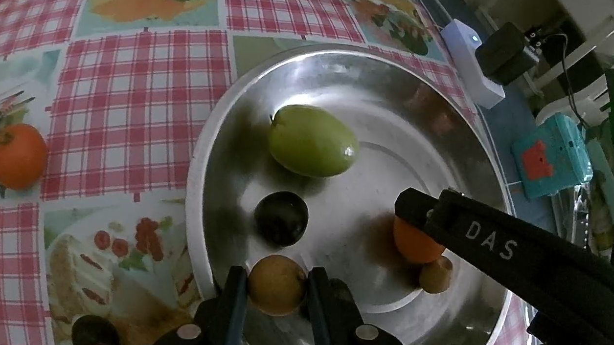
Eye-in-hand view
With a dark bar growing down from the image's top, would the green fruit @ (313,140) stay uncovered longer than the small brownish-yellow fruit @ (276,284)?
no
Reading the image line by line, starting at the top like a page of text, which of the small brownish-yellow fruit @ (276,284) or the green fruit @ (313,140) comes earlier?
the green fruit
